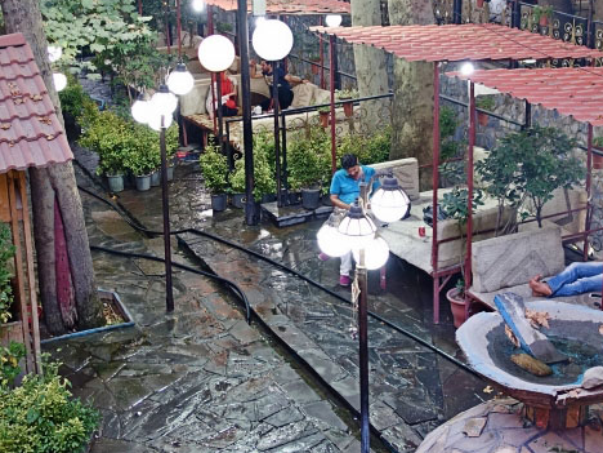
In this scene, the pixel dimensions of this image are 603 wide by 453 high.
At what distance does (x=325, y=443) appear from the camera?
10.4 metres

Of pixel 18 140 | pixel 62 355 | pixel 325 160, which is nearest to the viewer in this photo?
pixel 18 140

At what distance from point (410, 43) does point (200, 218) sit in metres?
5.57

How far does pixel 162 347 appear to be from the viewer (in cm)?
1259

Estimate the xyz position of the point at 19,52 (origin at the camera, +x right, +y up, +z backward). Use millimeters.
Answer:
(-2999, 1852, -11463)

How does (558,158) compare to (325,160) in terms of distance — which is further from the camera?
(325,160)

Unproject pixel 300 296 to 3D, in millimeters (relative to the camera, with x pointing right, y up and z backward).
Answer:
(-13, -882, -13794)

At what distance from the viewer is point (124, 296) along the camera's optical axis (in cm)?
1408

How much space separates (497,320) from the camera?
7.84 metres

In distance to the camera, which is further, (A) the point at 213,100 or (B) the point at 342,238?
(A) the point at 213,100

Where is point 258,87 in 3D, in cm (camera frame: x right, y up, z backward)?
(-85, 272, -2117)

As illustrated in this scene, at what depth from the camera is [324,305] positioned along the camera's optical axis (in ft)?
44.3

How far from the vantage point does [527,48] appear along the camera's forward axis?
12.0 m

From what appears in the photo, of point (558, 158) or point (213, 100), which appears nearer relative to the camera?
point (558, 158)

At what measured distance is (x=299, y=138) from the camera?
17.8 m

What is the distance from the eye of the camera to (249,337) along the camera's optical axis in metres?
12.8

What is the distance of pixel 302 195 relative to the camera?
56.0ft

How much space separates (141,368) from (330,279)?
322cm

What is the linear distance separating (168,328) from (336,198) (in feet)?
8.95

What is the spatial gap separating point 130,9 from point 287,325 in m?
7.44

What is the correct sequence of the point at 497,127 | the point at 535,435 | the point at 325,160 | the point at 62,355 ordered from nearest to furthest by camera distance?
the point at 535,435
the point at 62,355
the point at 325,160
the point at 497,127

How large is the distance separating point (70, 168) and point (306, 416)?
444 cm

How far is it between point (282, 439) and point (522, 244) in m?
3.92
